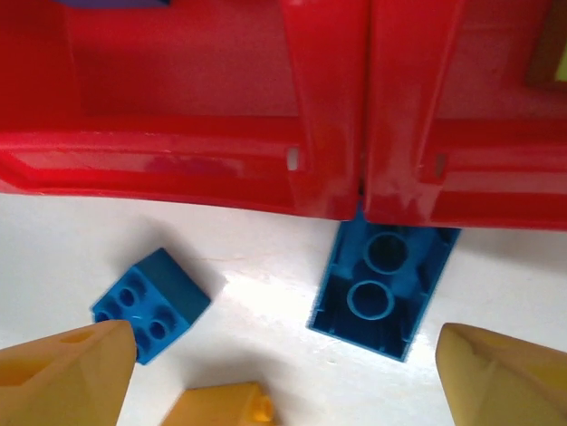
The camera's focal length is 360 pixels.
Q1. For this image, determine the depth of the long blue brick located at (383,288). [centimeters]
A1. Approximately 10.6 cm.

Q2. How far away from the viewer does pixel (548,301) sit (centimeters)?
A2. Somewhere near 11.7 cm.

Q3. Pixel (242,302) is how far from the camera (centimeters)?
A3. About 14.5 cm.

